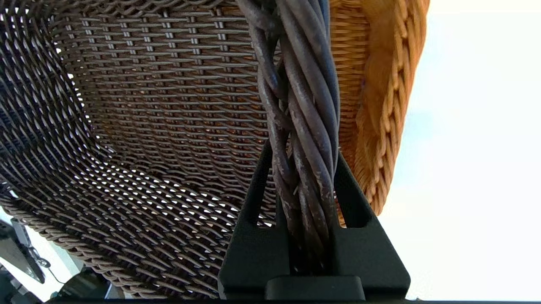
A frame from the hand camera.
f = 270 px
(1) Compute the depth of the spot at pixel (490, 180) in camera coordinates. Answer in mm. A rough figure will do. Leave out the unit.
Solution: 272
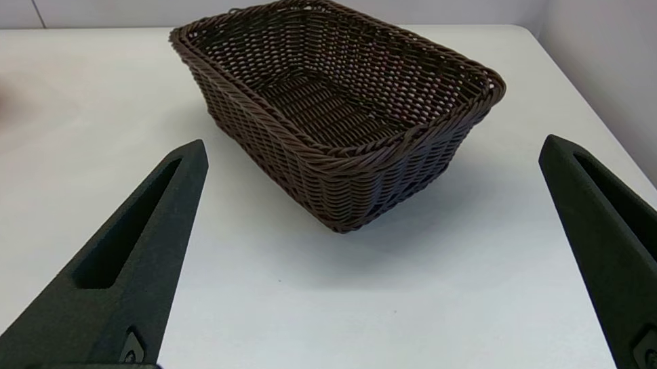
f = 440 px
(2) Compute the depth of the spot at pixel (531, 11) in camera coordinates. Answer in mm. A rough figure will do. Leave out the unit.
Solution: 672
